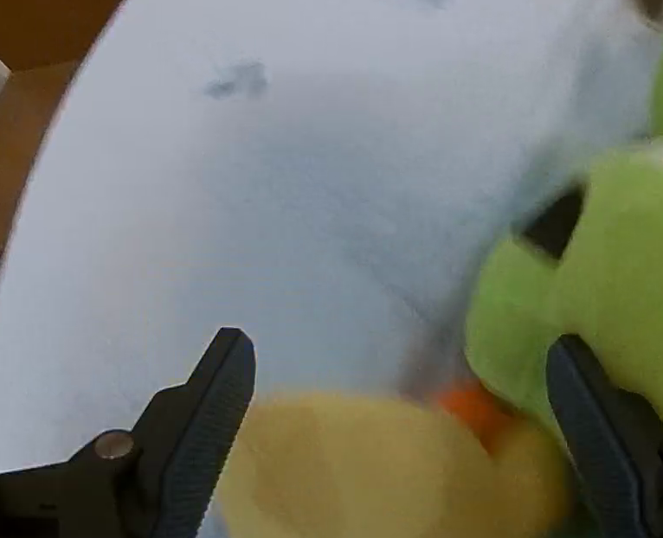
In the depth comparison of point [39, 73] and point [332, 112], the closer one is point [332, 112].
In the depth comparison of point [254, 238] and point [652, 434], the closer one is point [652, 434].
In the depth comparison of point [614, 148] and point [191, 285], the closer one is point [614, 148].
